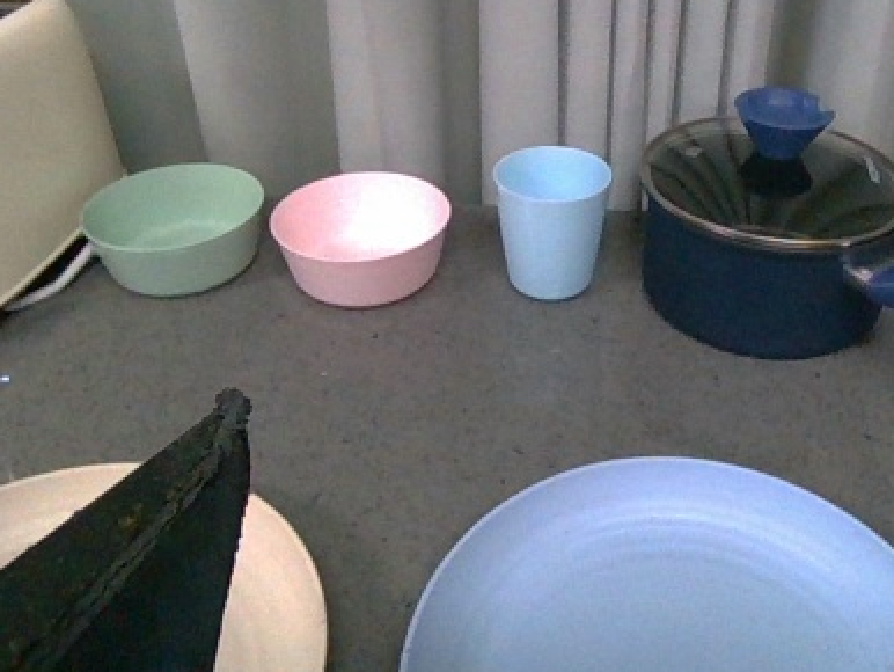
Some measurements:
To face the light blue plate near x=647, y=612 head-on, the arm should shift in its camera frame down.
Aligning the TCP with the light blue plate requires a shift to the right.
The approach-axis offset between the TCP and the light blue plate is 183 mm.
